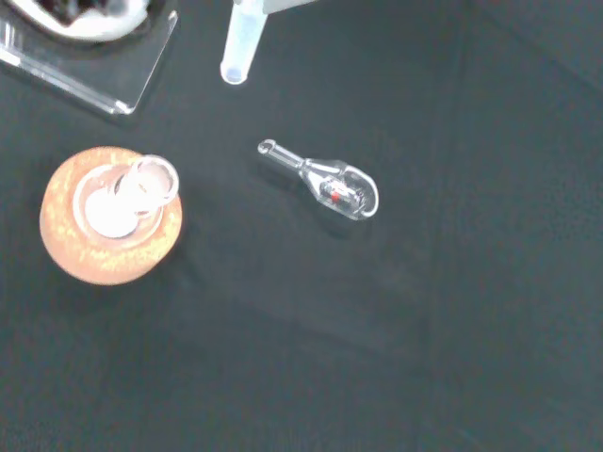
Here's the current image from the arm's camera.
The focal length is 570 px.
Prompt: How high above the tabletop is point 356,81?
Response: Measured up from the tabletop, point 356,81 is at 0.0 centimeters.

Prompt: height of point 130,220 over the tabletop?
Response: Point 130,220 is 3.3 centimeters above the tabletop.

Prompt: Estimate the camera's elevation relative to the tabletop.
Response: The camera is 36.7 centimeters above the tabletop.

